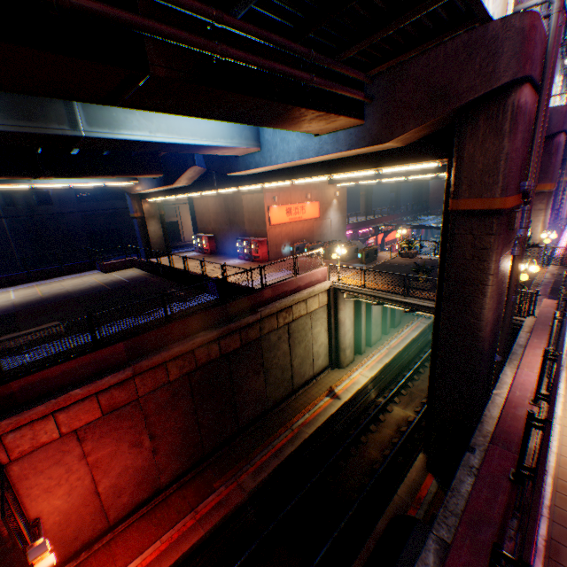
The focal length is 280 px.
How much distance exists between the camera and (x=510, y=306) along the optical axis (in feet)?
35.0

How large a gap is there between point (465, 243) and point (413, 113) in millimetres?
4298

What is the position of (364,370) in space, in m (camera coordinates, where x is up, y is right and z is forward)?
(-5.92, 5.50, 19.22)

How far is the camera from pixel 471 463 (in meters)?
5.65

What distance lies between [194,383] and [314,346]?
834cm

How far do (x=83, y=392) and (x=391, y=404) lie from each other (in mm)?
16220

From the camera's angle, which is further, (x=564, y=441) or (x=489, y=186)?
(x=489, y=186)

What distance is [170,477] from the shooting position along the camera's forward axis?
40.2 feet

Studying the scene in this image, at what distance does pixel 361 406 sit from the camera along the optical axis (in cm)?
1756

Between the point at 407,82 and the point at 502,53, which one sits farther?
the point at 407,82

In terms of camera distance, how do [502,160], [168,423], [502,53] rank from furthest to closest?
[168,423] > [502,160] > [502,53]

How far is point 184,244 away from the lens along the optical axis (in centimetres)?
4294

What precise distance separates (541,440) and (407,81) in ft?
30.7

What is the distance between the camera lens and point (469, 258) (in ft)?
29.8

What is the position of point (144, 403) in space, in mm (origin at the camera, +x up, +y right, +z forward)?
(-4628, -5345, 10930)

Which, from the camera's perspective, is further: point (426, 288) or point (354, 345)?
point (354, 345)

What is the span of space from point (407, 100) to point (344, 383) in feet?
50.1

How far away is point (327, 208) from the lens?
2984 cm

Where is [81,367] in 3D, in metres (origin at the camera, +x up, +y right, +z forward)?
(-2.78, -6.69, 9.41)

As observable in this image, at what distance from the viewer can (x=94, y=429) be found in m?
9.80

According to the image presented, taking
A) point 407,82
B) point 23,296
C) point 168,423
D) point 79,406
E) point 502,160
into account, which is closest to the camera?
point 502,160

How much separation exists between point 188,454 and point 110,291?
512 inches

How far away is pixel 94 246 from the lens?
3950 cm
